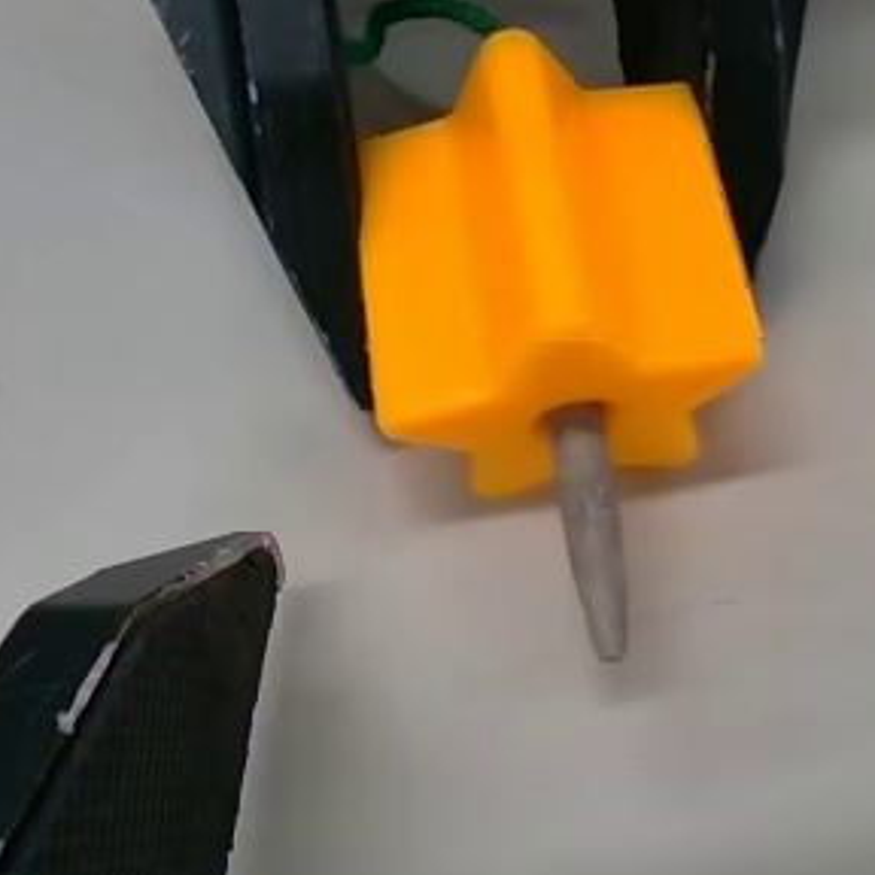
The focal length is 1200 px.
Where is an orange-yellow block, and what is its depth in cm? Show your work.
Location: (551, 238)
Edge pixels: (367, 288), (729, 224)
Size in the image = sqrt((729 - 367)^2 + (288 - 224)^2) = 368 px
Real size: about 3.1 cm
Depth = focal length * real size / size in the image = 1200 * 3.1 / 368 = 10.1 cm
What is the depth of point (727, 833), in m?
0.101
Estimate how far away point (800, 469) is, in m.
0.114
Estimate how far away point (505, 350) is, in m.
0.094
